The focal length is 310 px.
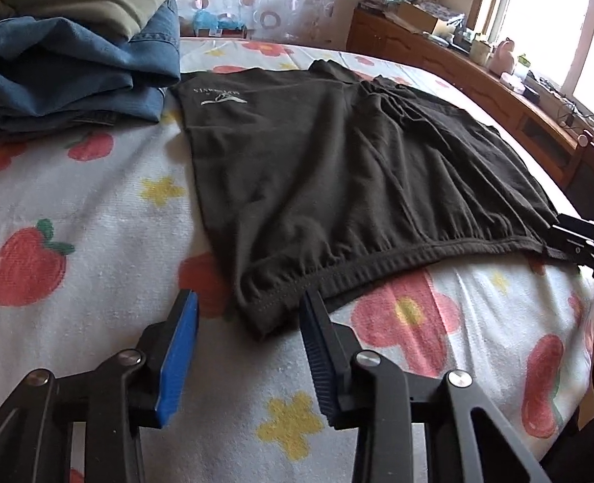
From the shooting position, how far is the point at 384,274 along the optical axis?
154 mm

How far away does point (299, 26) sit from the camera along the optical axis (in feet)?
5.72

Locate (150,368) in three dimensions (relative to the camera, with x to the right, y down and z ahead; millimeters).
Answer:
(-37, 34, 71)

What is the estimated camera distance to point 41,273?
10.8 centimetres

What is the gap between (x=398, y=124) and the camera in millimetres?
268

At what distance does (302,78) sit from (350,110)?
0.07 metres

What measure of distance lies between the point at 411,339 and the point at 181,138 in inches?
7.08

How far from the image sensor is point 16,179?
0.435ft

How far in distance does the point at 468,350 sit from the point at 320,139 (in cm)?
16.6

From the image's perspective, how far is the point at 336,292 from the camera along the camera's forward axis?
0.459 ft

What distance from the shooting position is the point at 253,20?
163.8 centimetres

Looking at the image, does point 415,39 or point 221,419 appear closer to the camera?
point 221,419

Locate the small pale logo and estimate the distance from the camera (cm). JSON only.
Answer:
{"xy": [223, 98], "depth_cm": 22.5}

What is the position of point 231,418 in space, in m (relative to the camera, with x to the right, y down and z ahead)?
(-0.021, 0.065, 0.100)

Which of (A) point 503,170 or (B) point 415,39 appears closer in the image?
(A) point 503,170

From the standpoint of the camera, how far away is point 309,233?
0.15m

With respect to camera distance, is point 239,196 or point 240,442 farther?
point 239,196

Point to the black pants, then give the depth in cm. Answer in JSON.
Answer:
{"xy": [359, 187], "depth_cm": 18.9}

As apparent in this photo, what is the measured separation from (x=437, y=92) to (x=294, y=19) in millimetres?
1793

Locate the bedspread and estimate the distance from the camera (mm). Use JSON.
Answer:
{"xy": [78, 340], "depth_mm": 98}
